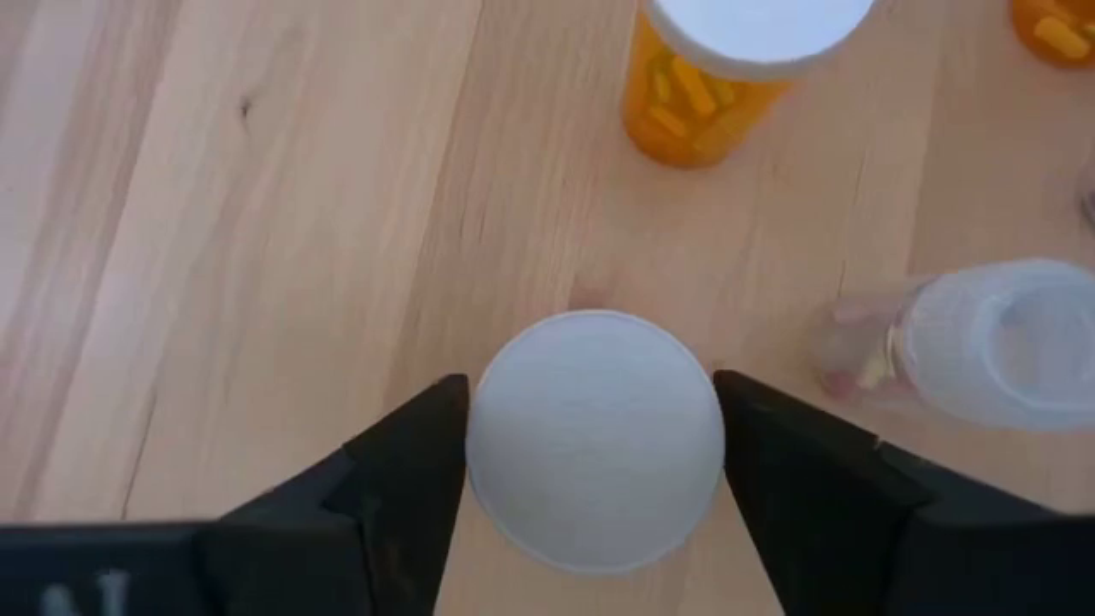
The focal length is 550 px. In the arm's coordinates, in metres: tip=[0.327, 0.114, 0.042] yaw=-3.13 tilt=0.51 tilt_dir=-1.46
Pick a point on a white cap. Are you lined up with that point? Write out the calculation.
White cap: at (594, 430)
Going straight down, the gripper lands at: (597, 401)
Gap right in the image ~ -0.001 m
Gap up in the image ~ -0.005 m
Image right, in the arm's axes = (cos(yaw), sin(yaw)) = (cos(-3.13), sin(-3.13)) = (-1.000, -0.012)
Image up, in the arm's axes = (-sin(yaw), cos(yaw)) = (0.012, -1.000)
Move = gap right * image right + gap up * image up = -0.001 * (-1.000, -0.012) + (-0.005) * (0.012, -1.000) = (0.001, 0.005) m
Goal = tip + move = (0.327, 0.114) + (0.001, 0.005) = (0.328, 0.119) m
Distance to move = sqrt(0.001**2 + 0.005**2) = 0.005 m
Lined up (within 0.02 m)? 0.005 < 0.02, so yes
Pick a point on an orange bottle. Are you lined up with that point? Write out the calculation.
Orange bottle: at (721, 50)
Going straight down, the gripper lands at: (597, 401)
Gap right in the image ~ 0.023 m
Gap up in the image ~ 0.064 m
Image right, in the arm's axes = (cos(yaw), sin(yaw)) = (cos(-3.13), sin(-3.13)) = (-1.000, -0.012)
Image up, in the arm's axes = (-sin(yaw), cos(yaw)) = (0.012, -1.000)
Move = gap right * image right + gap up * image up = 0.023 * (-1.000, -0.012) + 0.064 * (0.012, -1.000) = (-0.022, -0.064) m
Goal = tip + move = (0.327, 0.114) + (-0.022, -0.064) = (0.305, 0.050) m
Distance to move = sqrt((-0.022)**2 + (-0.064)**2) = 0.068 m
Lined up (within 0.02 m)? 0.068 >= 0.02, so no
